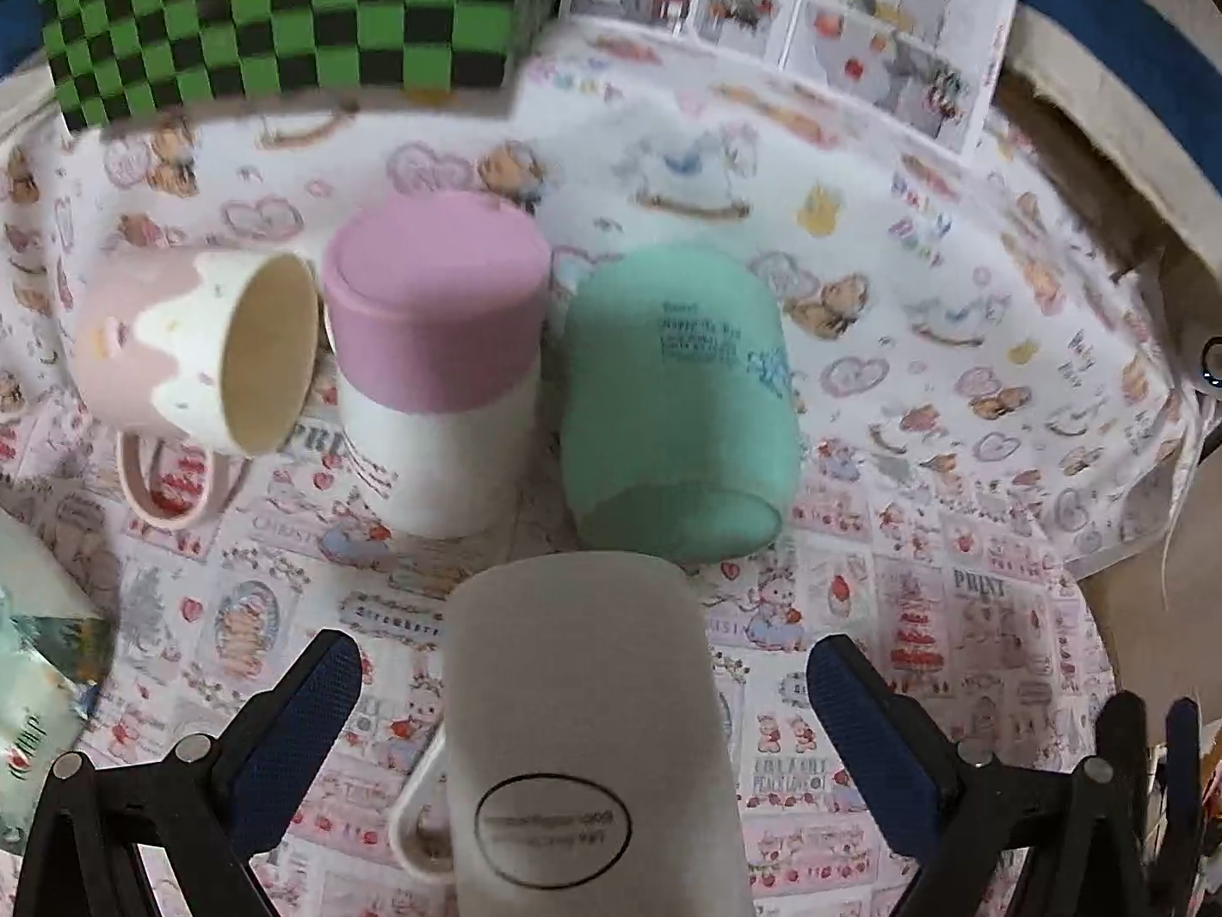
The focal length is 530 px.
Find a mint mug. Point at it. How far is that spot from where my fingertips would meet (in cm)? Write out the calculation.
Where the fingertips would meet: pixel (578, 621), depth ≈ 13.1 cm
Mint mug: pixel (669, 424), depth ≈ 15.0 cm
Ahead = object depth - fingertip depth = 15.0 - 13.1 = 1.9 cm
Right of the fingertips ≈ 2.6 cm
Down from the fingertips ≈ -5.1 cm
Distance = √(ahead² + right² + down²) = √(1.9² + 2.6² + (-5.1)²) = 6.0 cm
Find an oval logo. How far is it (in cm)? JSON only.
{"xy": [554, 831], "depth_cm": 9.3}
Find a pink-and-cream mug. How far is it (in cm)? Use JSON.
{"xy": [195, 356], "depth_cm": 13.8}
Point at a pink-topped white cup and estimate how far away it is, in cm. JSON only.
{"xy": [436, 364], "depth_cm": 12.9}
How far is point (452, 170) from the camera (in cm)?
14.6
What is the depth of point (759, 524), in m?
0.169
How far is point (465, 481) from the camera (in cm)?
17.3
